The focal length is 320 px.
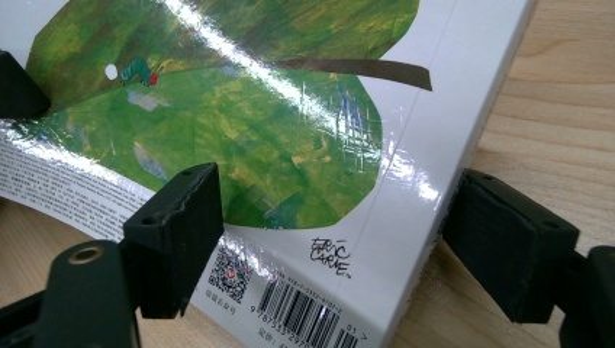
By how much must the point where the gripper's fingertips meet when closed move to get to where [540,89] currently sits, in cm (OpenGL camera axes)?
(8.4, 4.0, -1.2)

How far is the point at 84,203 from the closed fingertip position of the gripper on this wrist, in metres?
0.099

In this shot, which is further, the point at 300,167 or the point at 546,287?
the point at 300,167

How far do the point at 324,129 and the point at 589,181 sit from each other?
0.301 feet

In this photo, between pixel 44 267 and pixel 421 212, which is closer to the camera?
pixel 421 212

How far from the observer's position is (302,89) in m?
0.086

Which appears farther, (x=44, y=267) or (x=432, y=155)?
(x=44, y=267)

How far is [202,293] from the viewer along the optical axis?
0.091m

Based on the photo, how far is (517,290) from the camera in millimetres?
63

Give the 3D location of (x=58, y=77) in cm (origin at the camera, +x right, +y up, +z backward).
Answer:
(-9.9, 3.8, -12.4)

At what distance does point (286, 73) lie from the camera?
87 mm

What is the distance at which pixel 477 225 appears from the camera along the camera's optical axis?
74mm

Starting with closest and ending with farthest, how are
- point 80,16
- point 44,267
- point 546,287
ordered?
point 546,287 → point 80,16 → point 44,267

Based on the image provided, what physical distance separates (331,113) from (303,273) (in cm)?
4.2

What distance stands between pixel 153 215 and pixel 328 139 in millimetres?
44

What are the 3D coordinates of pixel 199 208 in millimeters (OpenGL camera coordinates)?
(-25, -8, -73)

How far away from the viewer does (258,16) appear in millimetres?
92

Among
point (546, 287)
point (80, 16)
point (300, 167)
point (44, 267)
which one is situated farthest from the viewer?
point (44, 267)

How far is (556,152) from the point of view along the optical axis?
0.363ft

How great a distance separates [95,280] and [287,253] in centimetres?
4.3

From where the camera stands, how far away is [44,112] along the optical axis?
12.4 cm

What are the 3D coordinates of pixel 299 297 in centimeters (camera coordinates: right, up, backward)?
(-0.2, -3.2, -8.0)

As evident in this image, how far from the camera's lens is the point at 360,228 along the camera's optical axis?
77 millimetres

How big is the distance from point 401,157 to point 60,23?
0.141m

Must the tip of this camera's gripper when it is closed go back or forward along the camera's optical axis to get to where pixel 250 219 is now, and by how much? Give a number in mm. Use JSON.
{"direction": "back", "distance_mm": 25}

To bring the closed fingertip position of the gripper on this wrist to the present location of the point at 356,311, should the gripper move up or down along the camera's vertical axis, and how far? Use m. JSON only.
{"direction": "down", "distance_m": 0.027}

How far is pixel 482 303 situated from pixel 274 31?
102mm
